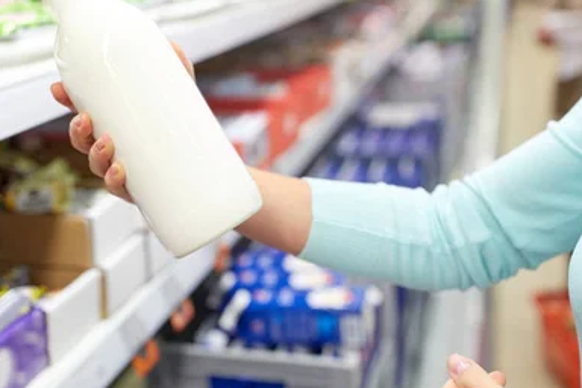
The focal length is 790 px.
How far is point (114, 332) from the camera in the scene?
1.20 meters

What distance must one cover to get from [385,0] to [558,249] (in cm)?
434

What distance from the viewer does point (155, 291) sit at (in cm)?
134

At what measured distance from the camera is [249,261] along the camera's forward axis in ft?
7.06

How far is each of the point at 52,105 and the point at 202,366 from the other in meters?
0.89

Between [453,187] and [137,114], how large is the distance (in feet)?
1.75

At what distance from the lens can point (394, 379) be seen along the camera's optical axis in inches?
94.4

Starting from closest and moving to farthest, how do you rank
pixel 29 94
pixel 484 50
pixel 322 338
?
1. pixel 29 94
2. pixel 322 338
3. pixel 484 50

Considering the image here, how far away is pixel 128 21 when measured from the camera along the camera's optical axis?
0.81 meters

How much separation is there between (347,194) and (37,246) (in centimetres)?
48

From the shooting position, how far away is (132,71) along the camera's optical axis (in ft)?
2.63

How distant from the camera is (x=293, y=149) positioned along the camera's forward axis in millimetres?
2154

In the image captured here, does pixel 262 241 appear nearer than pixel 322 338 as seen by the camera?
Yes

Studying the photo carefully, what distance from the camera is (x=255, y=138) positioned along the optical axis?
1.77 m

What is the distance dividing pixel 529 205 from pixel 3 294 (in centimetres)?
73

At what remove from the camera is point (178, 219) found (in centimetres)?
81

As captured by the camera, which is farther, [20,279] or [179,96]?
[20,279]

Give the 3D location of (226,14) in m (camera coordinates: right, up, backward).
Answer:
(-0.13, 0.37, -1.62)

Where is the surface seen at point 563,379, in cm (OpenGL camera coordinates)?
(103, -70, -303)

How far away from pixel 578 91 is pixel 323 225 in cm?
288

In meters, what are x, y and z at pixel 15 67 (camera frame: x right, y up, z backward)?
(-0.36, 0.17, -1.02)

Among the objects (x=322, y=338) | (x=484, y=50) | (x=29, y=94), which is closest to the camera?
(x=29, y=94)
